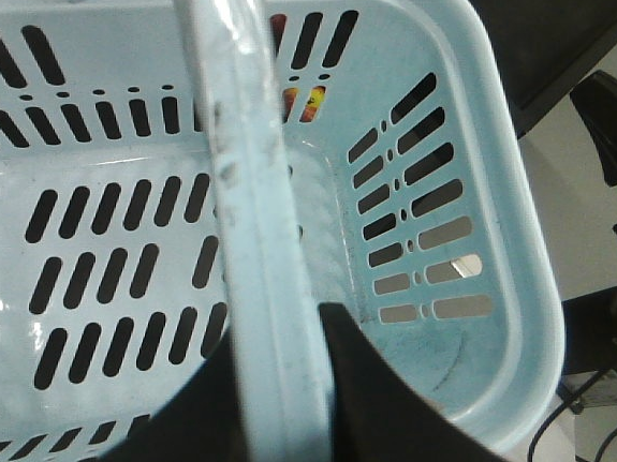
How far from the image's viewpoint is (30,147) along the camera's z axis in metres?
0.292

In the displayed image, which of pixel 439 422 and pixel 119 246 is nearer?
pixel 439 422

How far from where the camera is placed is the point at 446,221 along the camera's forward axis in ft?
0.794

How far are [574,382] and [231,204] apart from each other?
0.535 m

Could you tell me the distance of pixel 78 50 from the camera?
22.0cm

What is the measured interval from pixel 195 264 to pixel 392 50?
16.4 cm

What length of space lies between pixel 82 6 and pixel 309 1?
0.291ft

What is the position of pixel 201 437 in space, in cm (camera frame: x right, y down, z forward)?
(-1.4, 2.7, 6.9)

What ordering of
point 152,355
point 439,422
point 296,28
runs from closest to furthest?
point 439,422
point 296,28
point 152,355

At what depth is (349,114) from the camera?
0.295m

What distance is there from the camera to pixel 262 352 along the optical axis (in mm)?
75

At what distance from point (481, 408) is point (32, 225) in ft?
0.818

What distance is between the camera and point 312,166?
338mm

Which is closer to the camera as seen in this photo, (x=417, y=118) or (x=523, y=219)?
(x=523, y=219)

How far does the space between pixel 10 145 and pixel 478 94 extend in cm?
24.2

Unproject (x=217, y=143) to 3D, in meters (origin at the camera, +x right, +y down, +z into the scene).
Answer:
(-0.014, -0.014, 0.083)

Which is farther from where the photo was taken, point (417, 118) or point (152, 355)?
point (152, 355)

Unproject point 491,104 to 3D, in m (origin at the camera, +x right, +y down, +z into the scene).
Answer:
(0.072, -0.050, 0.212)

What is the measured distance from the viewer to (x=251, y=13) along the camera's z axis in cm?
8.3

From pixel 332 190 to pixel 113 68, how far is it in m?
0.153

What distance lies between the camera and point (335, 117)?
0.303 meters

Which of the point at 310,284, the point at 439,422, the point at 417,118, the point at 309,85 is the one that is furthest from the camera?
the point at 310,284

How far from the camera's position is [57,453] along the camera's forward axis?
25.0 centimetres
